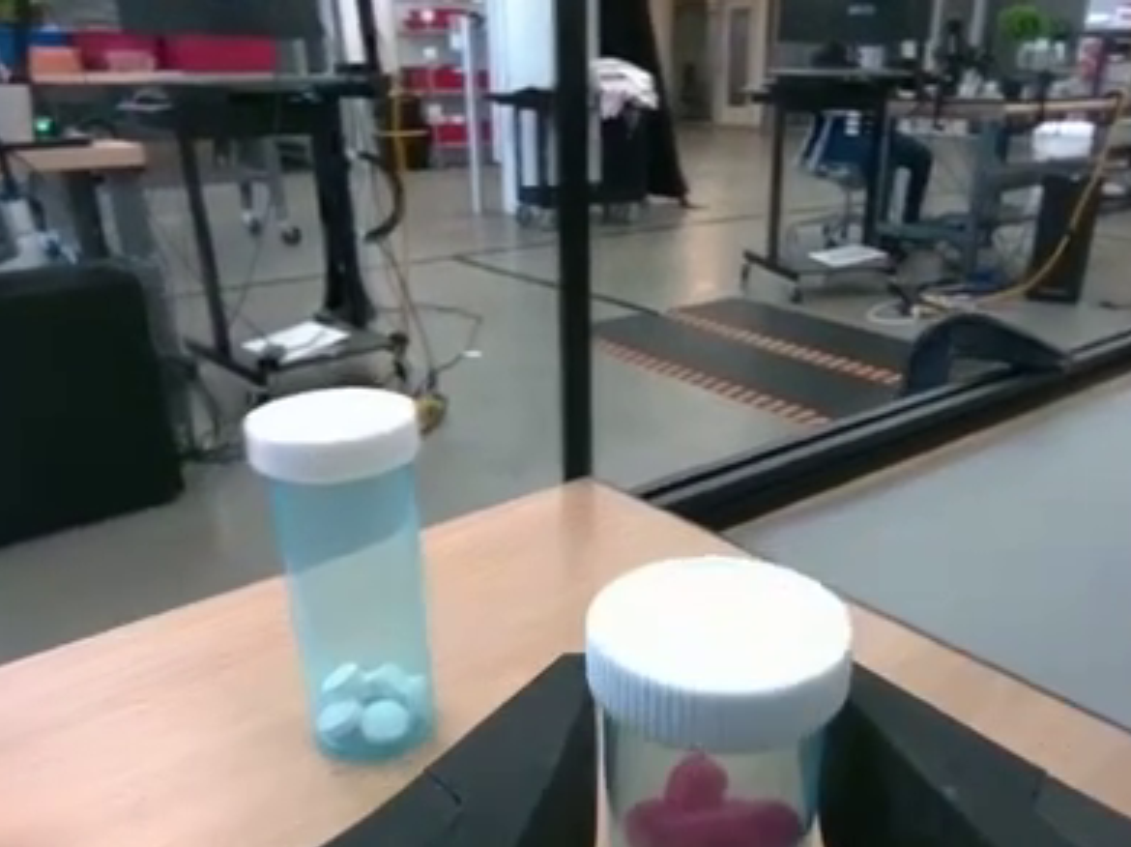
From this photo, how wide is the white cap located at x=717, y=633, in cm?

2.6 cm

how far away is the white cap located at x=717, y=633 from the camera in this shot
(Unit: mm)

95 mm

